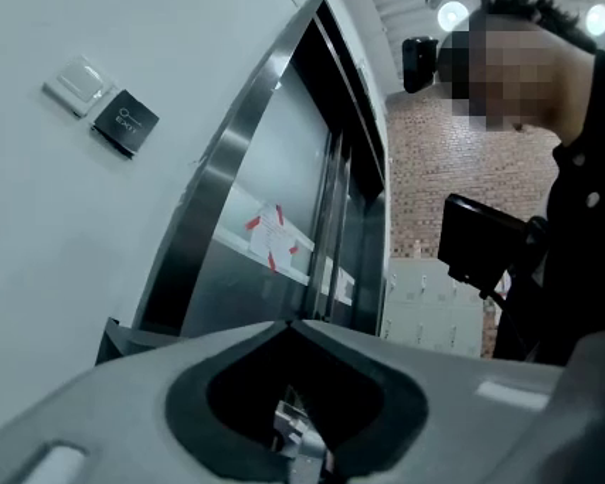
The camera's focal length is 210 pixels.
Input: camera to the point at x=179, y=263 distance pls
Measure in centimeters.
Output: The camera is 32.8 centimeters from the point at x=179, y=263.
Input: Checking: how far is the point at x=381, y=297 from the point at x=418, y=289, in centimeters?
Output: ~35.8 centimeters
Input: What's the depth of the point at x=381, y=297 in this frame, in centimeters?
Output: About 193.3 centimeters from the camera.
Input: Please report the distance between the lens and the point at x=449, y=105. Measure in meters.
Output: Roughly 2.936 meters from the viewpoint.
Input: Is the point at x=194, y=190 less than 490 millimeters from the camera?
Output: yep
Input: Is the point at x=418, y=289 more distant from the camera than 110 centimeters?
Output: yep
